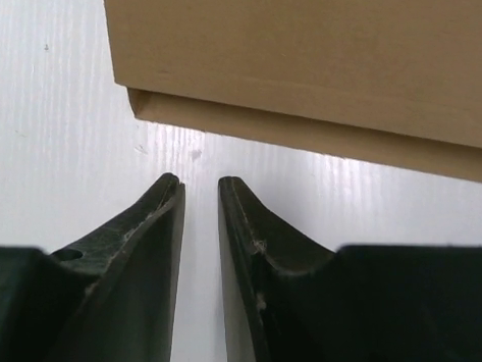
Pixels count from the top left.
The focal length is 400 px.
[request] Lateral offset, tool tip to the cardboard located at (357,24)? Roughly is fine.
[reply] right 0.05m
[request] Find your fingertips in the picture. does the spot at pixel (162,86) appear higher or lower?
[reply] higher
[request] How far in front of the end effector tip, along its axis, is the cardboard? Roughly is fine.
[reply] 0.03m
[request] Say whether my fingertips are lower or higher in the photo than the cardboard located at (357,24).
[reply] lower
